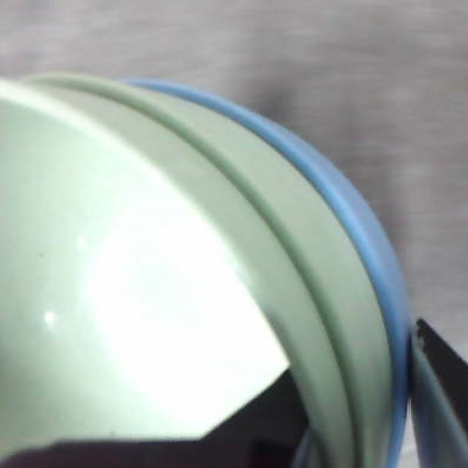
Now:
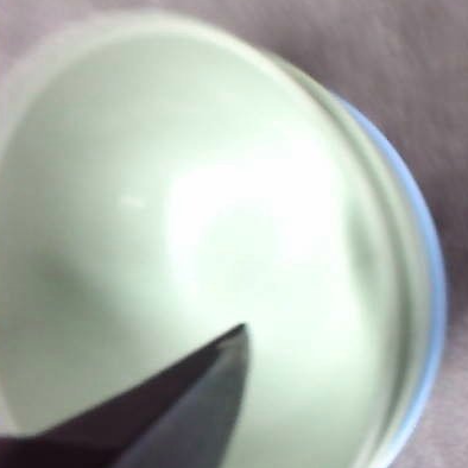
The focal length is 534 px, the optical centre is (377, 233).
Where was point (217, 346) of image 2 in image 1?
on the gripper
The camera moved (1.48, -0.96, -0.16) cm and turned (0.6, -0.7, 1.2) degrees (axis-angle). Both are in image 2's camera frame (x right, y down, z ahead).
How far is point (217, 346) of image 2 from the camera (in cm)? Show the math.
In image 1: it moves with the camera, so can't triangulate
Estimated depth ≈ 11.4 cm
